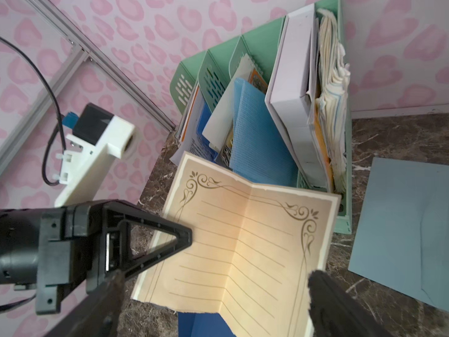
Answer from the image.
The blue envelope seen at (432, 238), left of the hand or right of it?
right
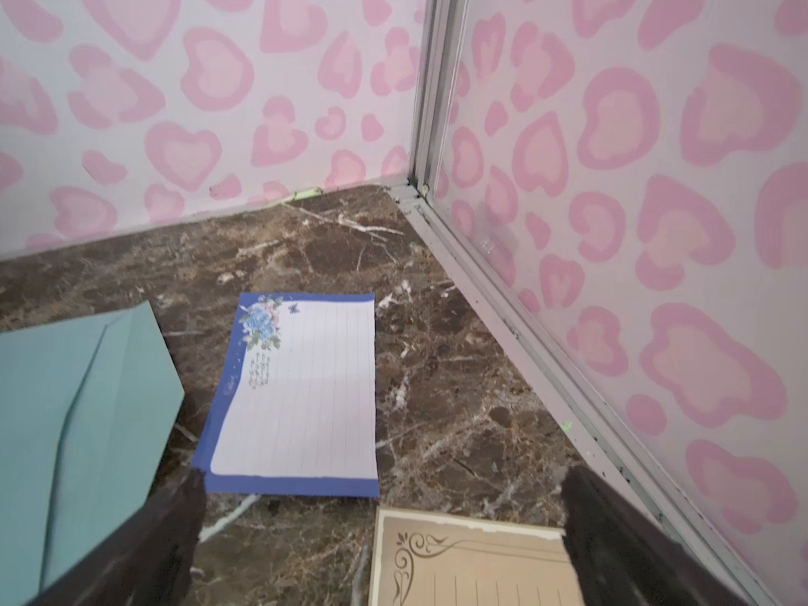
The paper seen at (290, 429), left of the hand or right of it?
left
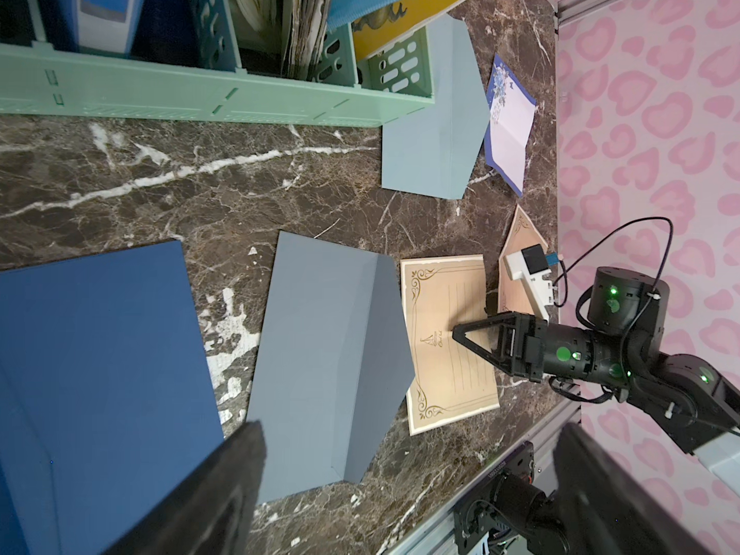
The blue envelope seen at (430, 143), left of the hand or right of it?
right
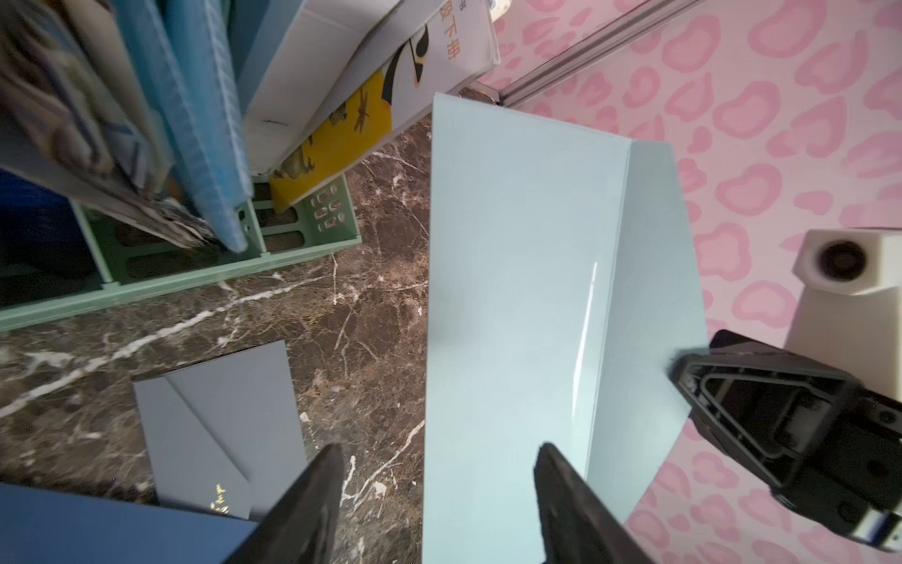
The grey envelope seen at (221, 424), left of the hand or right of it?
left
